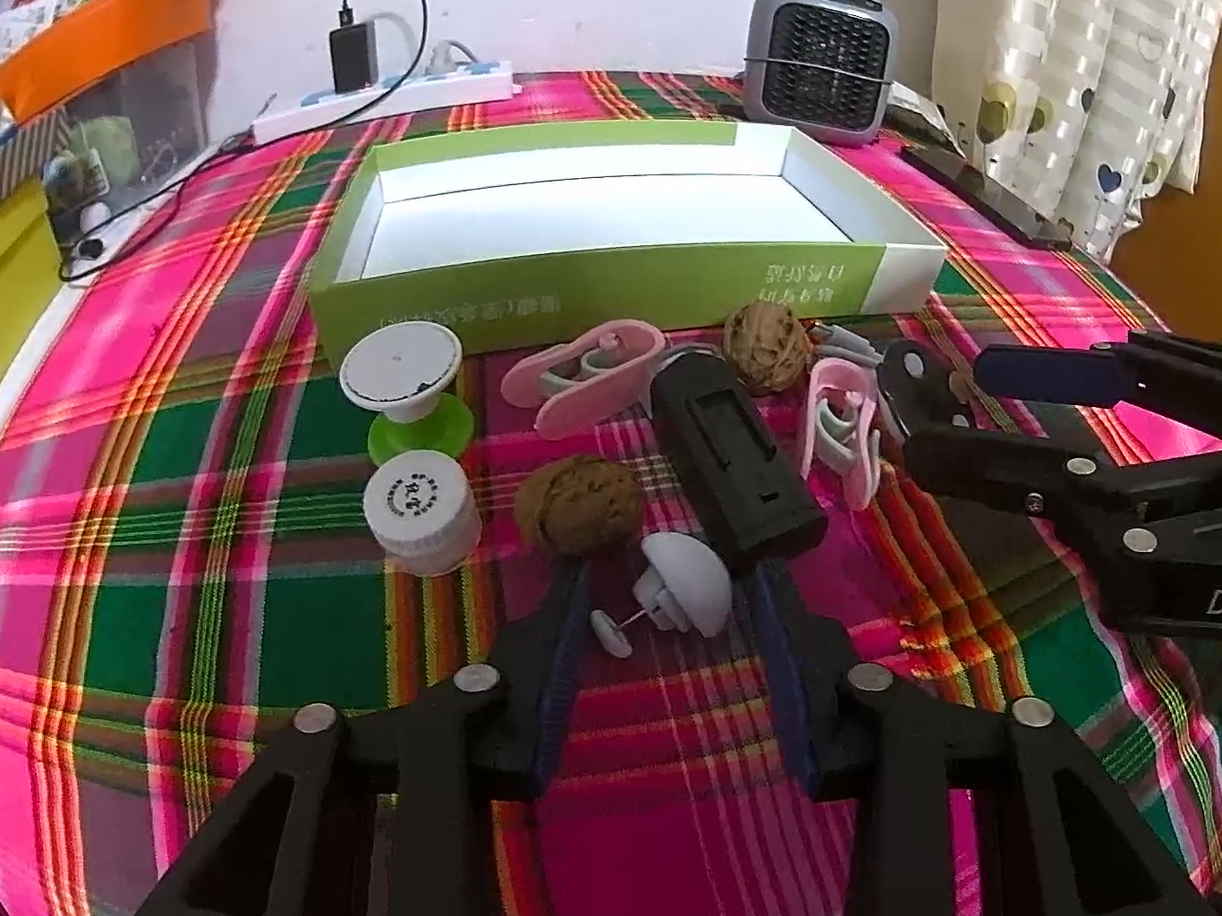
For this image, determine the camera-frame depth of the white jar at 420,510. Close to 11.7 cm.
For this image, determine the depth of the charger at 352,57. Close to 35.0 cm.
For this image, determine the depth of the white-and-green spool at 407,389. Close to 12.4 cm.
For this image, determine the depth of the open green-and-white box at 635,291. Close to 17.6 cm.
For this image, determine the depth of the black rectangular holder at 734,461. Close to 13.6 cm.
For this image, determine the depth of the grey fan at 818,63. Close to 34.6 cm.
